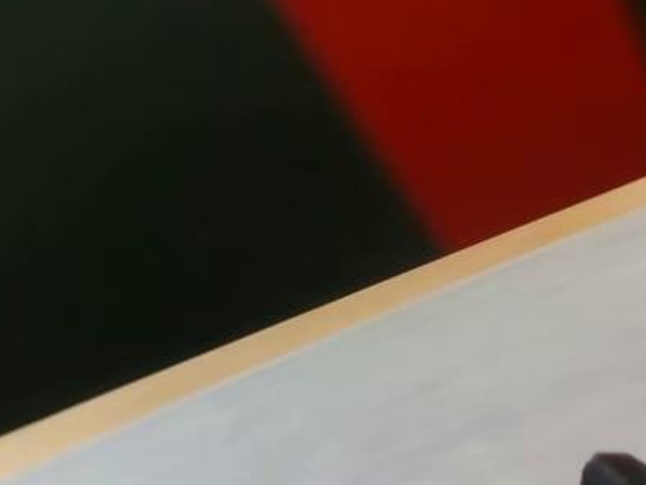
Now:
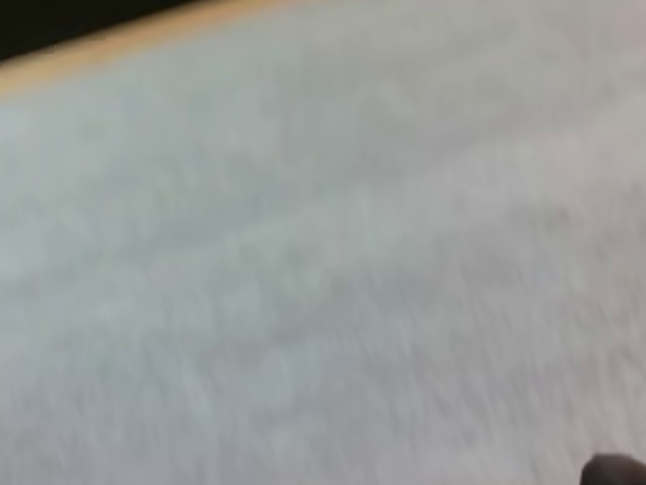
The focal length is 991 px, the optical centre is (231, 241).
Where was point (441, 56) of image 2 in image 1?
[557, 409]
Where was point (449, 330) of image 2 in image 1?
out of view
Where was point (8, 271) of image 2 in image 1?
out of view
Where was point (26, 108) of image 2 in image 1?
[100, 472]
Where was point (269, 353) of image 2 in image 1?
out of view
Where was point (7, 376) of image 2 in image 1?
out of view
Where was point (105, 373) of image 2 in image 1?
out of view
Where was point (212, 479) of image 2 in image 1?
out of view
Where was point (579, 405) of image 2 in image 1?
out of view
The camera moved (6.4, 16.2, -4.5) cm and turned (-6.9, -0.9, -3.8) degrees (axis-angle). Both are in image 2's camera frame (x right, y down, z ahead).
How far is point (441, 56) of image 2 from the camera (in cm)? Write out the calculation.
Same point in image 1: (557, 409)
Lens distortion: small
Corrected for the turn = (557, 409) rotated by (6.9, 0.9, 3.8) degrees = (562, 310)
Shift in y = 310 - 56 = 254 px
Pixels from centre = 310 - 241 = 69 px
Depth = (focal length * move down - pixels from centre * move ahead) / shift = (991 * 16.2 - 69 * (-4.5)) / 254 = (16054.2 - (-310.5)) / 254 = 16364.7 / 254 = 64.4 cm
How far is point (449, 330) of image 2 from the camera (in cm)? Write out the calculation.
Same point in image 1: out of view, so can't triangulate
Depth by eye ≈ 47.7 cm
